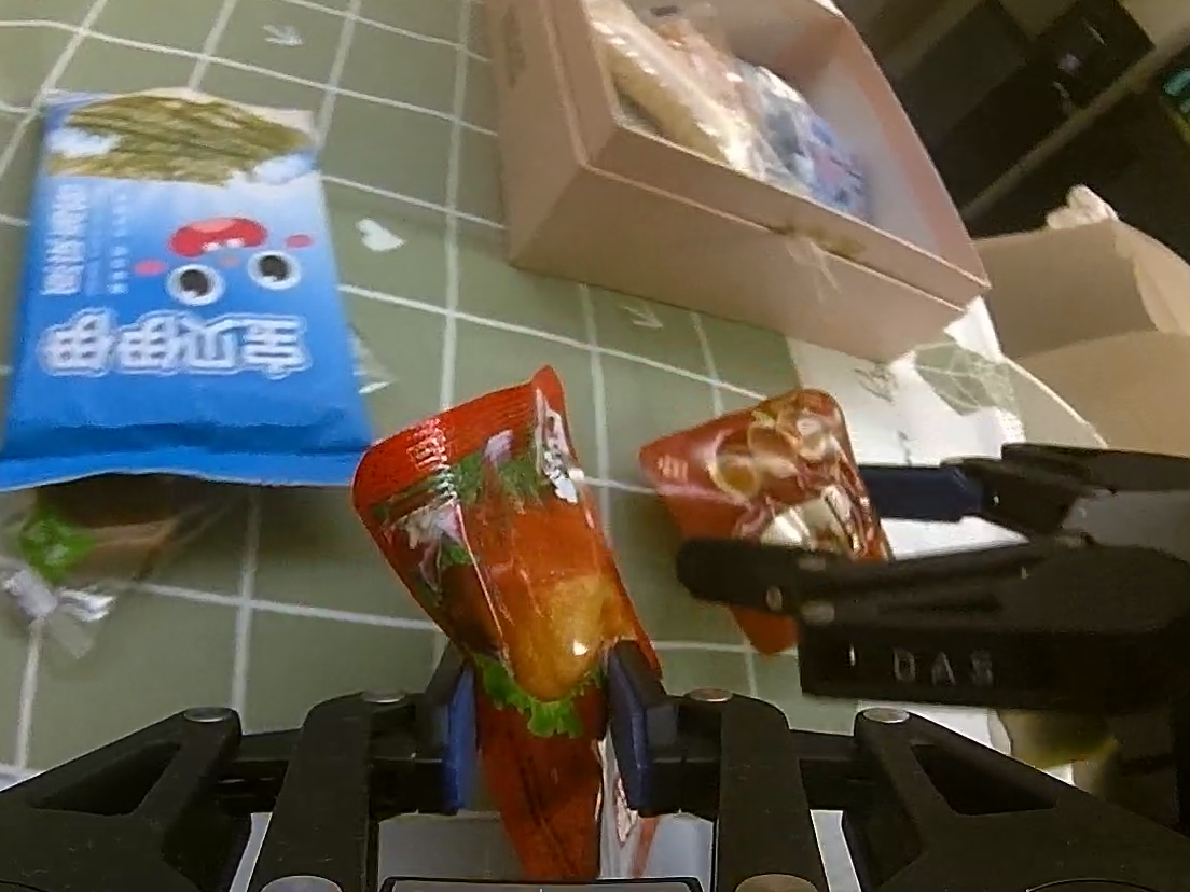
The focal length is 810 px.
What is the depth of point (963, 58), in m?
1.86
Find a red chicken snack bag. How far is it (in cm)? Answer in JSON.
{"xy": [471, 501], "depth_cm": 13.2}
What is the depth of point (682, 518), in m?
0.23
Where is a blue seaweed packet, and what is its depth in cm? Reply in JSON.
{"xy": [184, 331], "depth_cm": 18.0}
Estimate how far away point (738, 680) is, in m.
0.24
